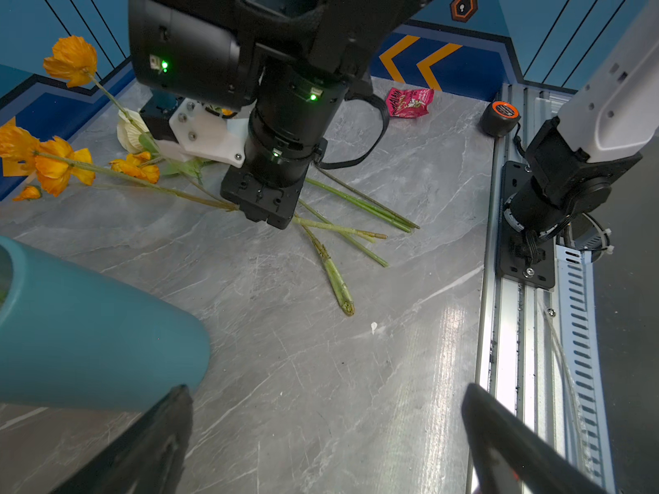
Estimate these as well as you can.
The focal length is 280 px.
Measure the pink wrapper located at (409, 102) to the surface at (589, 361), straight line.
Answer: 44.0 cm.
Is the surface at (589, 361) in front of the pink wrapper located at (409, 102), as seen from the camera? Write 1 for yes and 0 for no.
Answer: 1
distance from the surface at (57, 213) to the surface at (442, 403)?
Answer: 58.3 cm.
Estimate depth: the surface at (202, 337).
Answer: 30.9 cm.
Which is the more faraway one, the surface at (57, 213) or the surface at (465, 299)?
Answer: The surface at (57, 213).
